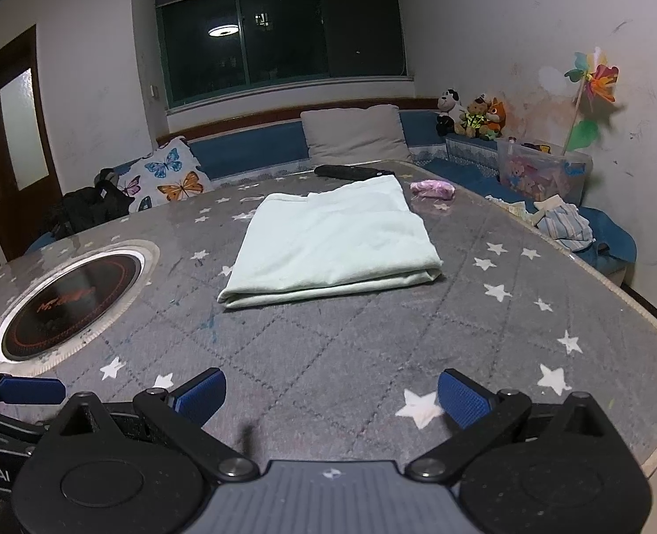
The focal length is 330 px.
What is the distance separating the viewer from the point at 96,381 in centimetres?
19.5

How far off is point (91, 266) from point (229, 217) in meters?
0.24

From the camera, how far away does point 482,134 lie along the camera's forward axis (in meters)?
1.72

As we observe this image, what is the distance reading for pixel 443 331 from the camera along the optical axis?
0.21m

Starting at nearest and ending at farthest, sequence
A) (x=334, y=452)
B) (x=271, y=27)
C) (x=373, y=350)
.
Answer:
(x=334, y=452), (x=373, y=350), (x=271, y=27)

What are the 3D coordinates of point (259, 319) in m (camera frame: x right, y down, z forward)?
(-0.053, 0.040, 0.246)

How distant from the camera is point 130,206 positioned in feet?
4.84

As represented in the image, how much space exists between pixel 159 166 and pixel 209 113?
95.6cm

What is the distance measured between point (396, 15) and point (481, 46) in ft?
4.10

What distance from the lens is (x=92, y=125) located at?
5.292 feet

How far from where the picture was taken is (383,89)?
8.203ft

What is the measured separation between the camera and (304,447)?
147 mm

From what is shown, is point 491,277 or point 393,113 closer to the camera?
point 491,277

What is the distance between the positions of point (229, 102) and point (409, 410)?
266.7 centimetres

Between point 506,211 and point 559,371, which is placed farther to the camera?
point 506,211

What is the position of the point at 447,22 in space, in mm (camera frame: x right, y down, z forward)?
(840, -1780, 1749)

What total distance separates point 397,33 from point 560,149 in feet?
6.68

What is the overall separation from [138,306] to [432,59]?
2.70 metres

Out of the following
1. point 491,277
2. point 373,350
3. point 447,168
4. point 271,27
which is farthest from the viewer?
point 271,27

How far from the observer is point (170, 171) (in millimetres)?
1591

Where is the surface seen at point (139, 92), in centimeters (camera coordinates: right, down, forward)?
(-121.0, -115.1, 163.4)

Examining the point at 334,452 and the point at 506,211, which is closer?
the point at 334,452

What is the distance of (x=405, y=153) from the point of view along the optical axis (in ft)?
6.11
